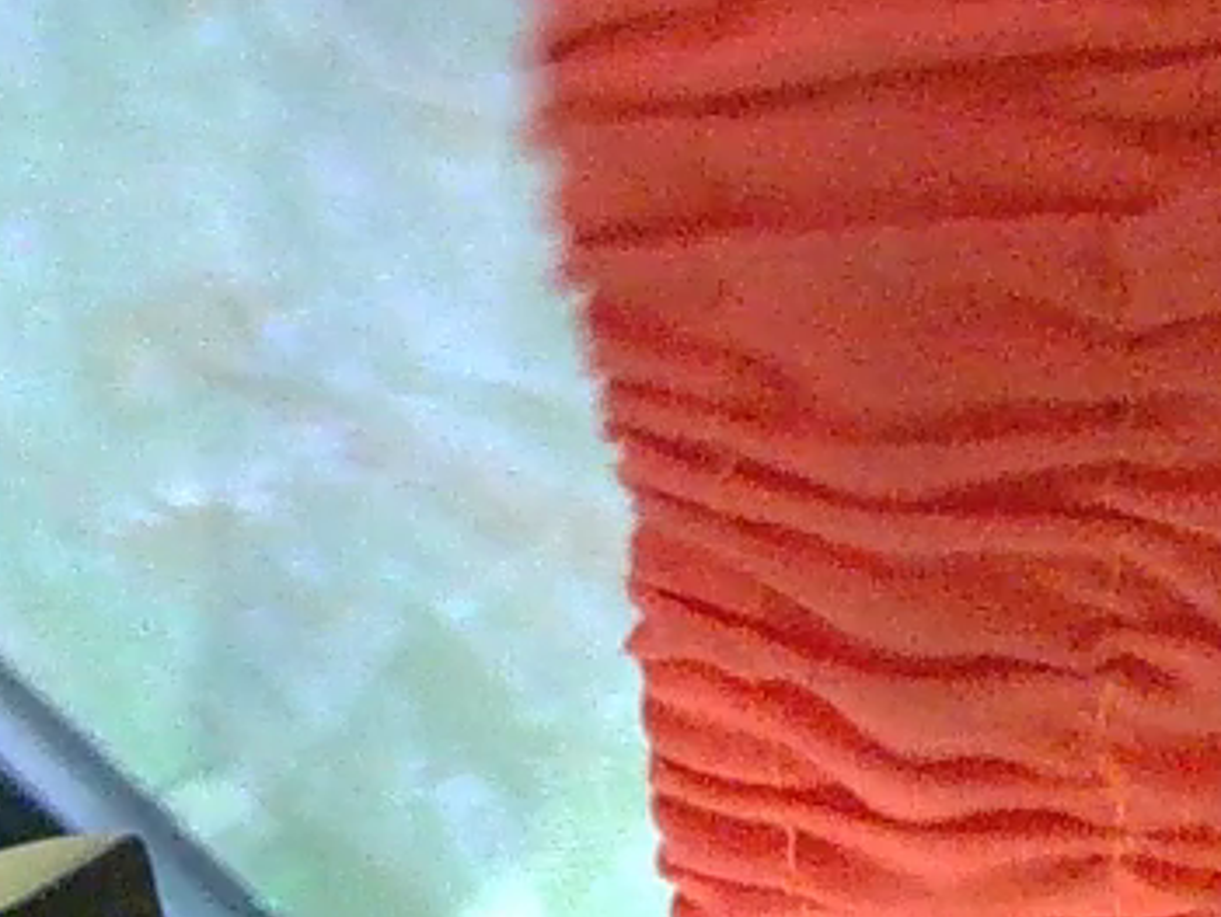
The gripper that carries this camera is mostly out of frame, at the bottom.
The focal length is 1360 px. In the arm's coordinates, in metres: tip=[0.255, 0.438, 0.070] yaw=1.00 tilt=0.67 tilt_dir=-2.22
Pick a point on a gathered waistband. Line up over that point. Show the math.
Gathered waistband: pixel (1009, 737)
Going straight down, the gripper lands at: (970, 686)
Offset right in the picture ≈ 0.004 m
Offset up in the picture ≈ -0.005 m
Picture right, in the arm's axes = (cos(yaw), sin(yaw)) = (cos(1.00), sin(1.00)) = (0.540, 0.841)
Picture up, in the arm's axes = (-sin(yaw), cos(yaw)) = (-0.841, 0.540)
Move = offset right * picture right + offset up * picture up = 0.004 * (0.540, 0.841) + (-0.005) * (-0.841, 0.540) = (0.006, 0.001) m
Target = tip + move = (0.255, 0.438) + (0.006, 0.001) = (0.261, 0.439) m
Length of the move = sqrt(0.006^2 + 0.001^2) = 0.006 m
Lined up before moving (within 0.02 m)? 0.006 < 0.02, so yes
